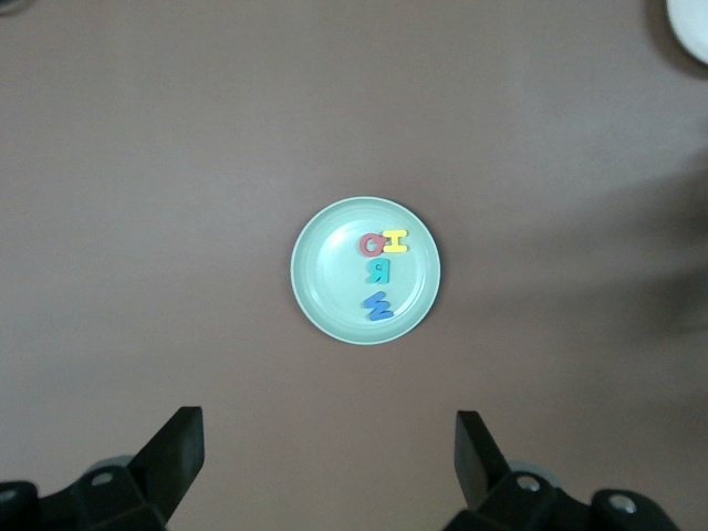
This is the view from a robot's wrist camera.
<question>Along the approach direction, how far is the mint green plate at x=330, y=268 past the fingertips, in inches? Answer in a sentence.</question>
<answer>Only counting the approach direction, the mint green plate at x=330, y=268 is forward of the fingertip plane by 17.0 in.</answer>
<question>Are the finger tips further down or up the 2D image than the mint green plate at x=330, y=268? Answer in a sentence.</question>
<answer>The finger tips are further down in the 2D image.</answer>
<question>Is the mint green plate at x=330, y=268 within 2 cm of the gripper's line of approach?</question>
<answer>no</answer>
